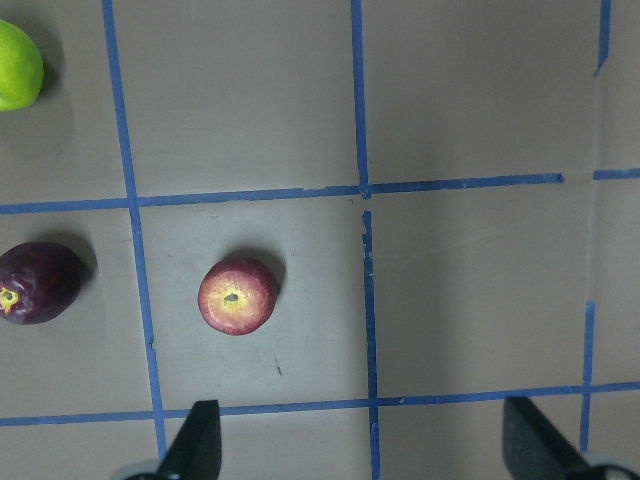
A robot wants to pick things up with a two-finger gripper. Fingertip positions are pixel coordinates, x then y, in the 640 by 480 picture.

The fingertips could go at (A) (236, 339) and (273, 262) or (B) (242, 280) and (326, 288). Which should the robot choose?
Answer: A

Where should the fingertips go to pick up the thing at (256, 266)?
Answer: [[199, 271], [278, 315]]

